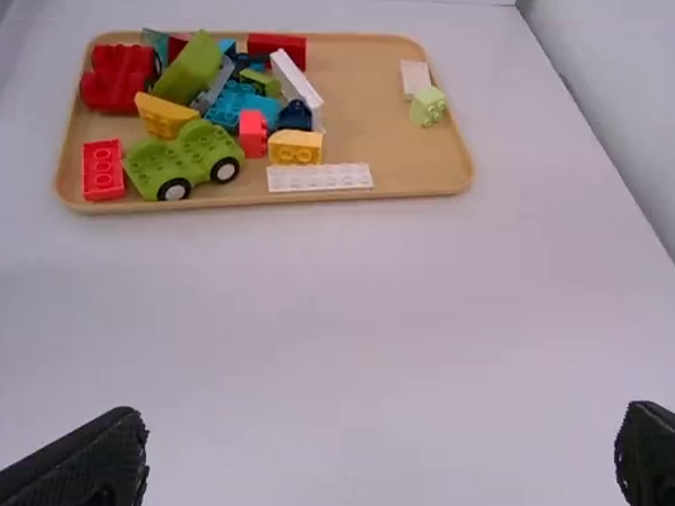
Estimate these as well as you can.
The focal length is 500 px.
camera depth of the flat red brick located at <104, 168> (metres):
0.432
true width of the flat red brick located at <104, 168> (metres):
0.033
